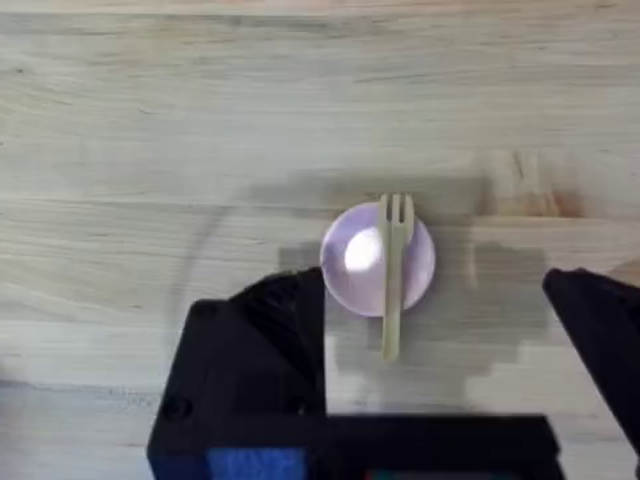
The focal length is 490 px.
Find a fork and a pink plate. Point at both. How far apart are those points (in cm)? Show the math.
Fork: at (395, 272), depth ~ 33.2 cm
Pink plate: at (356, 260), depth ~ 34.4 cm
Offset across the image ~ 2.7 cm
Depth offset = 34.4 - 33.2 = 1.2 cm
Straight-line distance = sqrt(offset across the image**2 + depth offset**2) = sqrt(2.7**2 + 1.2**2) = 3.0 cm
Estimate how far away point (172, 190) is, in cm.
35.7
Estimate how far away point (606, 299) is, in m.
0.178
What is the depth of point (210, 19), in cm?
35.3
